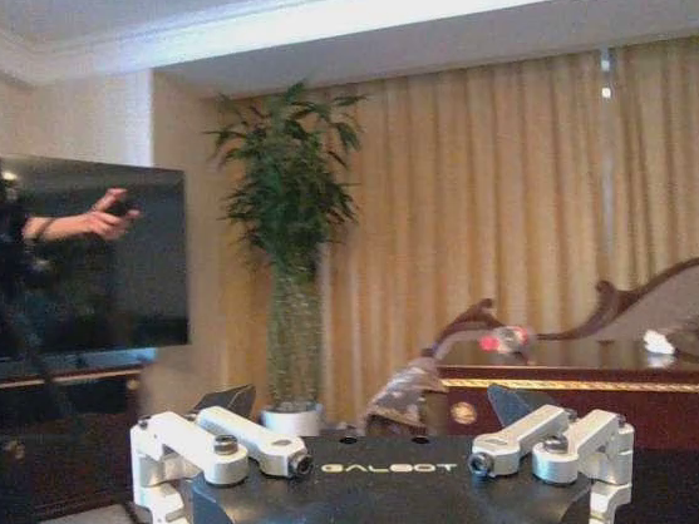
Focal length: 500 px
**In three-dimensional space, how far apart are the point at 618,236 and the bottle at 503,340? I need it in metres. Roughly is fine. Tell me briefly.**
Just about 2.1 m.

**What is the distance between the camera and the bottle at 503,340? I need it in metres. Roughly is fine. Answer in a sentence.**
It's 1.2 m away.

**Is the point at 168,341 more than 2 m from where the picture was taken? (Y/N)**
Y

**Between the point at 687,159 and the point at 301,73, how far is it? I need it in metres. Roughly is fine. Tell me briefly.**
Approximately 2.3 m.

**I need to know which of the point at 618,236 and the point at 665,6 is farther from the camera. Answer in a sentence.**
The point at 618,236 is farther.

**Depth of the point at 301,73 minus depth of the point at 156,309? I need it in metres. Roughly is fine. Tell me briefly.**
Looks like 0.5 m.

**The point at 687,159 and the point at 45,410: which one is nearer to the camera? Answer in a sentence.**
The point at 45,410 is in front.

